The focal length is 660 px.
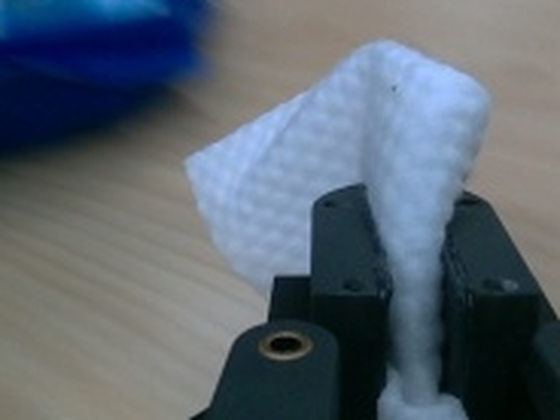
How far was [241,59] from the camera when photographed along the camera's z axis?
0.902 feet

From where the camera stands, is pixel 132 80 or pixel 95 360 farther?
pixel 132 80

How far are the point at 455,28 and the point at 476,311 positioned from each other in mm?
213

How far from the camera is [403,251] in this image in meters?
0.079

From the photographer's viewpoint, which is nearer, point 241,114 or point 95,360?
point 95,360

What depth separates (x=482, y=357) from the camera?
0.072 meters

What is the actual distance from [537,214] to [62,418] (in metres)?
0.144

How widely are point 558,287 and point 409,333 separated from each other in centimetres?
10.8

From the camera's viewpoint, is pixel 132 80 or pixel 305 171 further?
pixel 132 80

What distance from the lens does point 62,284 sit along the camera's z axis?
21.3 cm

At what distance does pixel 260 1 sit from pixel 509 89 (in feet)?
0.421

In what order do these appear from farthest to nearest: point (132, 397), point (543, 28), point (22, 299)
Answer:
point (543, 28) > point (22, 299) > point (132, 397)

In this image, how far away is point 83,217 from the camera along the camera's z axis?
23.2 cm

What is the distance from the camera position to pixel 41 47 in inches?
8.97

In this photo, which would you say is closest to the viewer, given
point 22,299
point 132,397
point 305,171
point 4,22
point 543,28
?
point 305,171

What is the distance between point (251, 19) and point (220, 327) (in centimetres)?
15.7

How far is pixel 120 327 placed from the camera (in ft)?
0.648

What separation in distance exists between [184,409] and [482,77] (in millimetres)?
153

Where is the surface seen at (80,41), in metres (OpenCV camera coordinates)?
(-0.066, -0.057, 0.228)

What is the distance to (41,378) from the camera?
19.2cm

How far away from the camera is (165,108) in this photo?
26.3 centimetres

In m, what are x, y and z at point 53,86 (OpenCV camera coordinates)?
(-0.075, -0.041, 0.229)

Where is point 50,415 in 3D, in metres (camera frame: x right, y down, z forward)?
(-0.061, 0.055, 0.183)
